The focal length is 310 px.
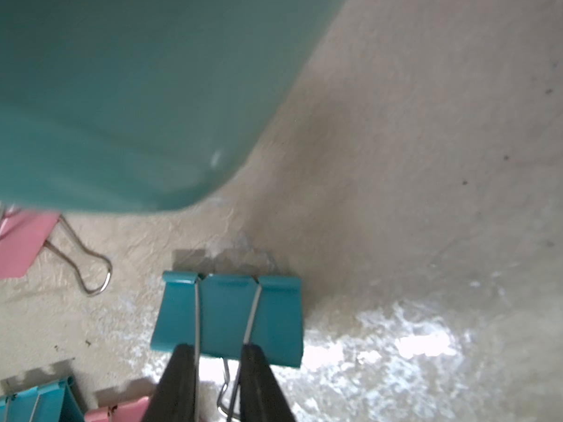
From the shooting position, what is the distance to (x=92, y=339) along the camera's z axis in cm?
13.3

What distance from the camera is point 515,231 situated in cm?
11.0

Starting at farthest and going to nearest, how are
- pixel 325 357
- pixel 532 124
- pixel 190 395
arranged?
1. pixel 325 357
2. pixel 532 124
3. pixel 190 395

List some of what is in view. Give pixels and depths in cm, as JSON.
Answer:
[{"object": "teal clip", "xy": [229, 316], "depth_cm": 10.9}]

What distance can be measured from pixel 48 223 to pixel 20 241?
0.012 meters

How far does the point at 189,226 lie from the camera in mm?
118

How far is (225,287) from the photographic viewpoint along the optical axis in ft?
0.374

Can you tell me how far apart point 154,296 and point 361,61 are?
0.111 m

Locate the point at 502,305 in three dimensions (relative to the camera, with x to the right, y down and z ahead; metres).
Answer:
(0.065, 0.026, 0.115)

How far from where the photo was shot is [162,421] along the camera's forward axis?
6.5cm

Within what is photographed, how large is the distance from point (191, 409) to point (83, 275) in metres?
0.081

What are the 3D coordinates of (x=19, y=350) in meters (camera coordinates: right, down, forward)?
(-0.131, 0.066, 0.139)

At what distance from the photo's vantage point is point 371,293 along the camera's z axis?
117 mm

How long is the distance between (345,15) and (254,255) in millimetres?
80

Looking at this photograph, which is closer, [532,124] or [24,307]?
[532,124]

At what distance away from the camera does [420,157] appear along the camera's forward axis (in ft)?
0.350

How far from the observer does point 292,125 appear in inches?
4.22

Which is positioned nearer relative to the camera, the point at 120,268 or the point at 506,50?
the point at 506,50
